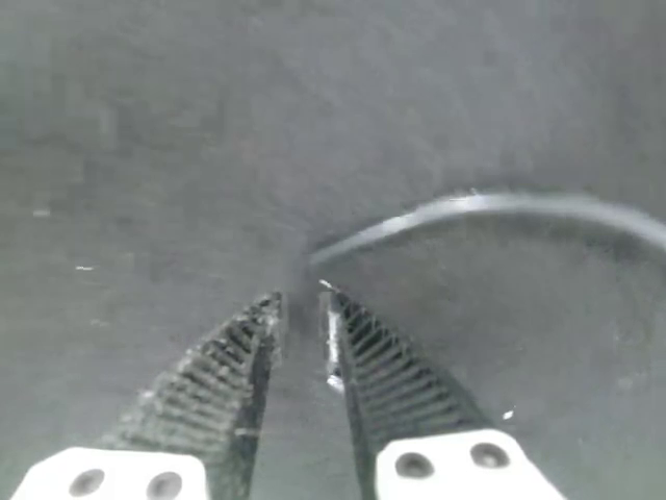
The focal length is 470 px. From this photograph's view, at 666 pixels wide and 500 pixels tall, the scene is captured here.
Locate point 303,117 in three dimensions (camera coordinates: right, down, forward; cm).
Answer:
(-0.6, -3.0, 11.3)

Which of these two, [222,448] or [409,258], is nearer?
[222,448]

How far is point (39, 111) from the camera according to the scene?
4.43 inches

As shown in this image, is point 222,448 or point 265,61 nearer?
point 222,448

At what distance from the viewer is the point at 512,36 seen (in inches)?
4.25

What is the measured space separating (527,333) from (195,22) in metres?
0.118

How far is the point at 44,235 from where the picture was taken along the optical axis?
0.403 feet

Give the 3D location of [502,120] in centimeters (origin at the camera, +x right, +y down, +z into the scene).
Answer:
(4.2, -2.9, 11.4)

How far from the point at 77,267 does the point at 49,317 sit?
18 mm

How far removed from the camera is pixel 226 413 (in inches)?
3.39

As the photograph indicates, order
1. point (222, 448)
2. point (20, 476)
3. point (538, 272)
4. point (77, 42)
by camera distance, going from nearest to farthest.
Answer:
point (222, 448), point (77, 42), point (538, 272), point (20, 476)

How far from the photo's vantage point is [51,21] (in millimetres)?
106

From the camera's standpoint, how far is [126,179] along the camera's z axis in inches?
4.63

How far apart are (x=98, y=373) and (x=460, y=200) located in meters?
0.112

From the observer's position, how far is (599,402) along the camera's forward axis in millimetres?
144

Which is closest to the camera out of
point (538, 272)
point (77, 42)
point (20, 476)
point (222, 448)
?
point (222, 448)

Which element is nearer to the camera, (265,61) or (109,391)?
(265,61)

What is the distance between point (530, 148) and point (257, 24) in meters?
0.071

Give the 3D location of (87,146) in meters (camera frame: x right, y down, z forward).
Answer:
(-0.058, -0.023, 0.115)

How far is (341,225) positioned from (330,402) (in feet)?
0.180

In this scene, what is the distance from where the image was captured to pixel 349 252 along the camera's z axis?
4.92 inches

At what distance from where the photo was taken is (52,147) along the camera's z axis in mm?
115

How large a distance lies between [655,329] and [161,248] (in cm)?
13.9
